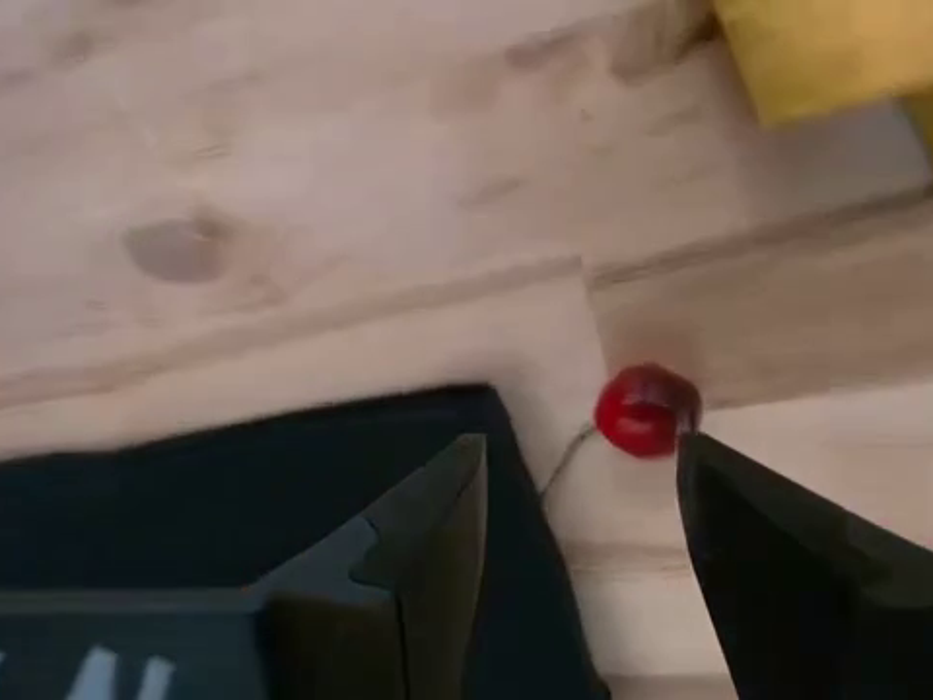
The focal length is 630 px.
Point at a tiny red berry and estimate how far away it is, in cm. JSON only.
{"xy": [650, 411], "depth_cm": 13.4}
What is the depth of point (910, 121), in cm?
11.7
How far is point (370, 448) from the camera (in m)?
0.164
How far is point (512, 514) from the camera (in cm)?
15.7
